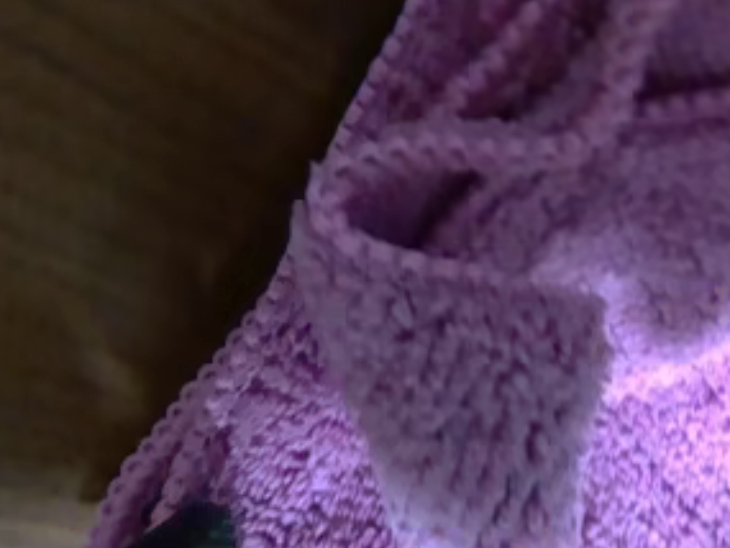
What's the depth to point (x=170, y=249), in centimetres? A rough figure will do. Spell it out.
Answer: Nine centimetres.
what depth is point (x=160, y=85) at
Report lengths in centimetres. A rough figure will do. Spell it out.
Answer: Nine centimetres.
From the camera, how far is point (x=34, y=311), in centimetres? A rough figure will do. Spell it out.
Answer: Nine centimetres.
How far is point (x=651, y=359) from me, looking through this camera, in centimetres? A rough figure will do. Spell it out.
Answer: Ten centimetres.
